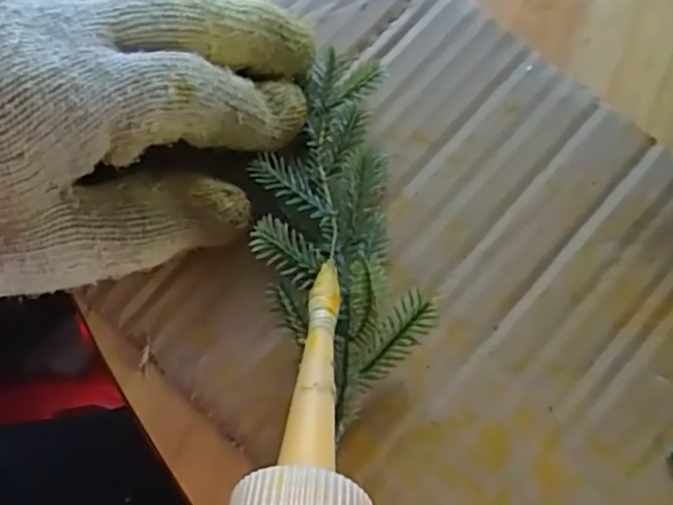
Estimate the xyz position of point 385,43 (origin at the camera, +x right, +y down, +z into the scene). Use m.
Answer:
(0.017, -0.075, 0.254)

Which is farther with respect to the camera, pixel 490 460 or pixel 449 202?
pixel 449 202

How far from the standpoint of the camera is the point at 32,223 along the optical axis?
193 millimetres

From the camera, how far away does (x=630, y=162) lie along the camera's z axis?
24.5 cm

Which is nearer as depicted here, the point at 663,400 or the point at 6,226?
the point at 6,226

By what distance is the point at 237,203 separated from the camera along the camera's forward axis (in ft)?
0.694

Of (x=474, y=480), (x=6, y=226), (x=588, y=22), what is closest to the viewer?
(x=6, y=226)

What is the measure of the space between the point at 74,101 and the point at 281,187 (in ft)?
0.219

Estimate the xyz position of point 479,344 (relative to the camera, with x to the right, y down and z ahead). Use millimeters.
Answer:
(46, 30, 224)

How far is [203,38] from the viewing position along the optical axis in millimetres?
210

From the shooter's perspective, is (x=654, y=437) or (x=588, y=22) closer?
(x=654, y=437)

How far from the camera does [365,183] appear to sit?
217 millimetres

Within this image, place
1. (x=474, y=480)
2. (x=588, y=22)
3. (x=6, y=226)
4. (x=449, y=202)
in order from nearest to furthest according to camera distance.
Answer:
(x=6, y=226) < (x=474, y=480) < (x=449, y=202) < (x=588, y=22)

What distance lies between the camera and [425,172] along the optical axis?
0.241 m

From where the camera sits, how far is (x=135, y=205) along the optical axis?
0.202m

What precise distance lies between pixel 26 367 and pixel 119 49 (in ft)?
1.558

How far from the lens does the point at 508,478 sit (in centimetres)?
21.4

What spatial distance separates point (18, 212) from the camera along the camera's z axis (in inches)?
7.47

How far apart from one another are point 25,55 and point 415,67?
0.132m

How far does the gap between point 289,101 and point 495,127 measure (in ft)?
0.241

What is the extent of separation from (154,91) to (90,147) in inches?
0.94

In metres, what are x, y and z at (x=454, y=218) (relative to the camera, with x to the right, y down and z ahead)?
(0.039, -0.011, 0.236)

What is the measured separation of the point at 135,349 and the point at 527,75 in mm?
165
